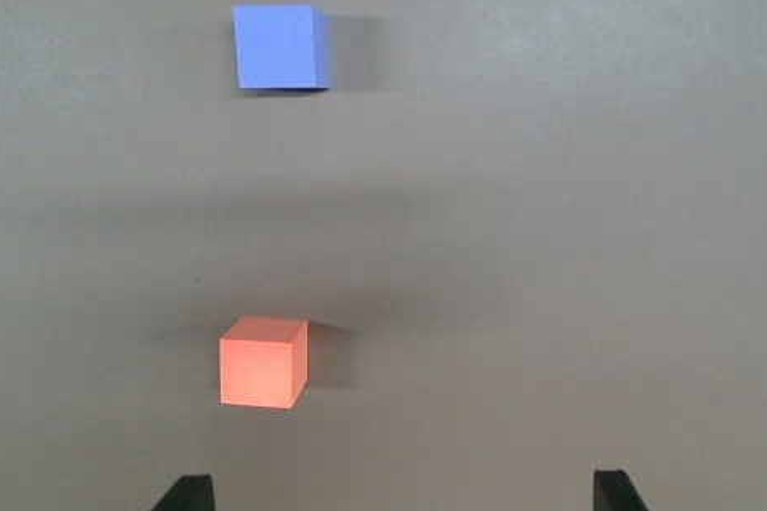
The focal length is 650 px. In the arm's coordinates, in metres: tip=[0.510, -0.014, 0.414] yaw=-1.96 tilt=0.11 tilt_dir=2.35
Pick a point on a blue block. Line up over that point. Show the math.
Blue block: pixel (283, 38)
Going straight down, the gripper lands at: (450, 214)
Error right in the picture ≈ -0.122 m
Error up in the picture ≈ 0.145 m
Picture right, in the arm's axes = (cos(yaw), sin(yaw)) = (cos(-1.96), sin(-1.96)) = (-0.379, -0.925)
Picture up, in the arm's axes = (-sin(yaw), cos(yaw)) = (0.925, -0.379)
Move = error right * picture right + error up * picture up = -0.122 * (-0.379, -0.925) + 0.145 * (0.925, -0.379) = (0.180, 0.058) m
Target = tip + move = (0.510, -0.014) + (0.180, 0.058) = (0.690, 0.044) m
Length of the move = sqrt(0.180^2 + 0.058^2) = 0.189 m
Lined up already (within 0.02 m)? 0.189 >= 0.02, so no
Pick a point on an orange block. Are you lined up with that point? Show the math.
Orange block: pixel (261, 350)
Going straight down, the gripper lands at: (450, 214)
Error right in the picture ≈ -0.160 m
Error up in the picture ≈ -0.107 m
Picture right, in the arm's axes = (cos(yaw), sin(yaw)) = (cos(-1.96), sin(-1.96)) = (-0.379, -0.925)
Picture up, in the arm's axes = (-sin(yaw), cos(yaw)) = (0.925, -0.379)
Move = error right * picture right + error up * picture up = -0.160 * (-0.379, -0.925) + (-0.107) * (0.925, -0.379) = (-0.038, 0.189) m
Target = tip + move = (0.510, -0.014) + (-0.038, 0.189) = (0.472, 0.175) m
Length of the move = sqrt((-0.038)^2 + 0.189^2) = 0.193 m
Lined up (within 0.02 m)? 0.193 >= 0.02, so no
